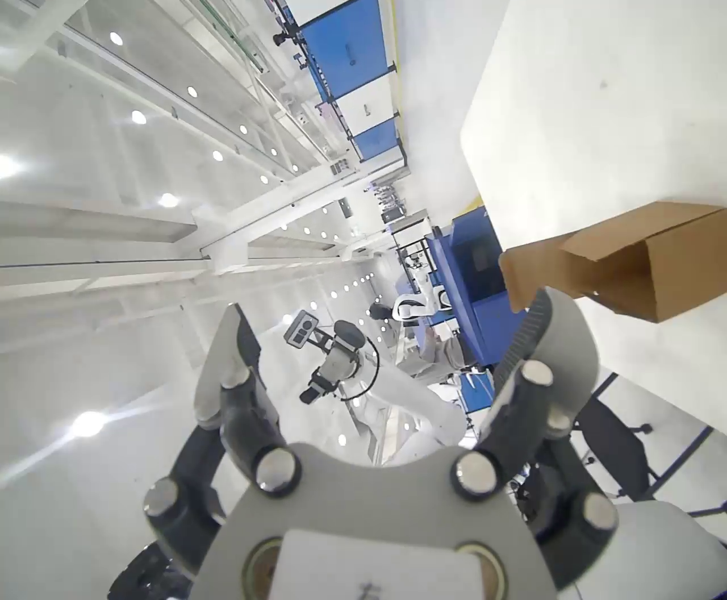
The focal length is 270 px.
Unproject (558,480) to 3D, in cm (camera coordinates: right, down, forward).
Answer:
(5.0, 5.1, 6.8)

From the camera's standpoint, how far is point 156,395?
3.870 meters

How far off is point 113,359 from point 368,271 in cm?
527.8

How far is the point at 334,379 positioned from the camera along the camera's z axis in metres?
0.466

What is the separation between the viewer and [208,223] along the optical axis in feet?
16.197

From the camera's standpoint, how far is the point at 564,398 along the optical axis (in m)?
0.074

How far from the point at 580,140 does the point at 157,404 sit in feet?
17.402

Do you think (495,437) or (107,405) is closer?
(495,437)

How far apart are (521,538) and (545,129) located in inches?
20.47

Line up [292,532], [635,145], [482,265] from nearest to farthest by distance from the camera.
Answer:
[292,532] → [635,145] → [482,265]

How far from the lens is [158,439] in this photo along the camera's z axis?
12.092 ft

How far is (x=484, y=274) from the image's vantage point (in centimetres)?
133.9

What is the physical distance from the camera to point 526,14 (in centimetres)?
33.6

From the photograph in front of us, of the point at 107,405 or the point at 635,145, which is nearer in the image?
the point at 635,145

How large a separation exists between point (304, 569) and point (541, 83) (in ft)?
1.765

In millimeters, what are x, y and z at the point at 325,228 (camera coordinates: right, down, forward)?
(-1076, -1465, 6834)

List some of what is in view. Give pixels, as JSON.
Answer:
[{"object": "carton", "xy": [641, 267]}]

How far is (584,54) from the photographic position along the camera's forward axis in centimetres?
28.2
